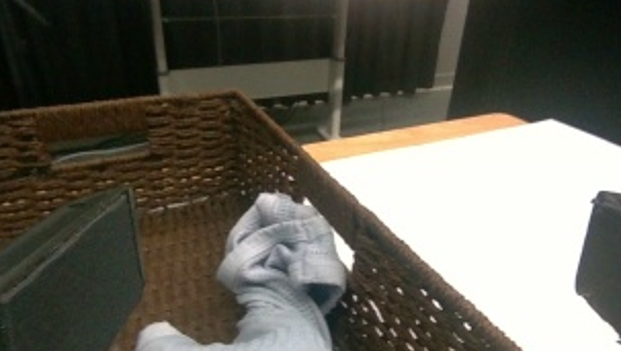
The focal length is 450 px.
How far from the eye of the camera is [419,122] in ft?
8.10

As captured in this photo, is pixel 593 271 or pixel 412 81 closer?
pixel 593 271

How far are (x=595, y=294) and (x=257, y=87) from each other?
1974 millimetres

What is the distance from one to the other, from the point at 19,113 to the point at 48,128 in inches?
0.87

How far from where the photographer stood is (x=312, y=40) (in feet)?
6.97

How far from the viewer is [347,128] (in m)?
2.36

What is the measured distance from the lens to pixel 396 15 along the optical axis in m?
2.50

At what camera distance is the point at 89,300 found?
0.07 m

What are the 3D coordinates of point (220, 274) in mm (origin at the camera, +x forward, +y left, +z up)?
(295, 60, -65)

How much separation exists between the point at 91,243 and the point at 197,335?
0.857ft

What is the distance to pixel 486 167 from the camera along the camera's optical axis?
57.0cm

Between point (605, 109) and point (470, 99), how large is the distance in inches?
23.15

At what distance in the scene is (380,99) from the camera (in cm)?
277.7

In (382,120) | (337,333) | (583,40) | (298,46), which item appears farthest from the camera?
(382,120)

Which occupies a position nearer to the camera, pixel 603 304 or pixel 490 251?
pixel 603 304

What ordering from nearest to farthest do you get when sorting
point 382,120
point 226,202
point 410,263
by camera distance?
point 410,263
point 226,202
point 382,120

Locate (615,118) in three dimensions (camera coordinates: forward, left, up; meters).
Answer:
(1.018, -0.709, 0.133)

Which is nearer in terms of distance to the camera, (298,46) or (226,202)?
(226,202)

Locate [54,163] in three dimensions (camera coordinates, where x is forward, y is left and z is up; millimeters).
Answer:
(383, 219, 10)

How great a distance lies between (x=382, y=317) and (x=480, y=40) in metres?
1.48

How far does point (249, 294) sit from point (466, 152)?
0.42 m

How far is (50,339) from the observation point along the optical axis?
2.45 inches

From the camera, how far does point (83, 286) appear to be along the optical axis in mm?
70
